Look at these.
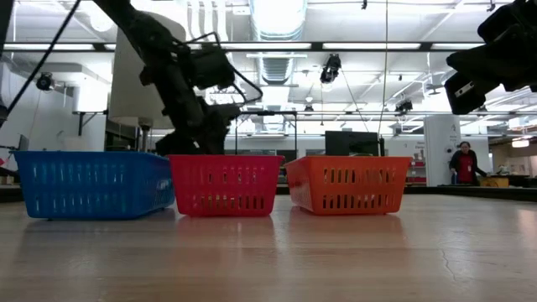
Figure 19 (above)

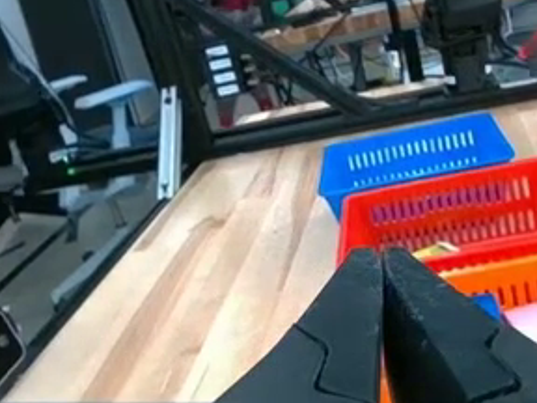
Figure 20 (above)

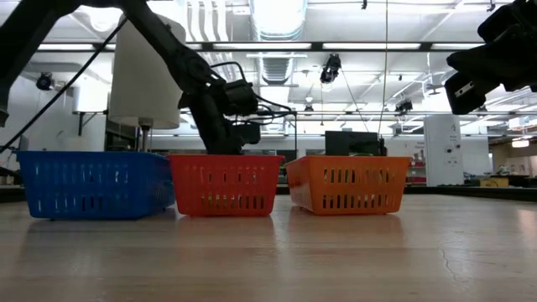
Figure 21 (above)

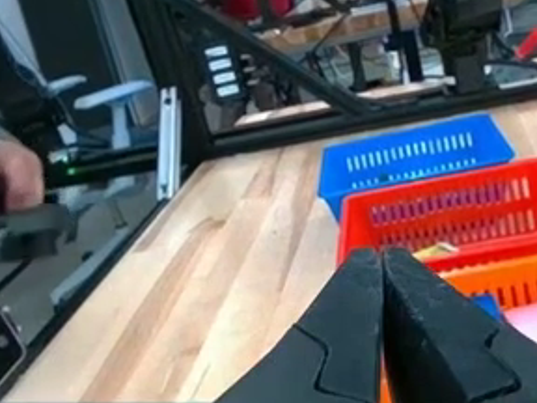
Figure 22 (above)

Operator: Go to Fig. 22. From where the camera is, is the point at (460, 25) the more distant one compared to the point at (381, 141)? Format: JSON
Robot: {"result": true}
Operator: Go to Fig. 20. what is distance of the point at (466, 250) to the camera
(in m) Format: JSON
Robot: {"result_m": 0.333}
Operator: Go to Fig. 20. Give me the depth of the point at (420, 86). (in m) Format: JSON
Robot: {"result_m": 0.800}
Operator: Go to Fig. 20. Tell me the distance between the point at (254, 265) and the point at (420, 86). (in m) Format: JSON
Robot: {"result_m": 0.409}
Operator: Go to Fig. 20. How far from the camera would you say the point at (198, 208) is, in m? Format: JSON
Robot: {"result_m": 0.682}
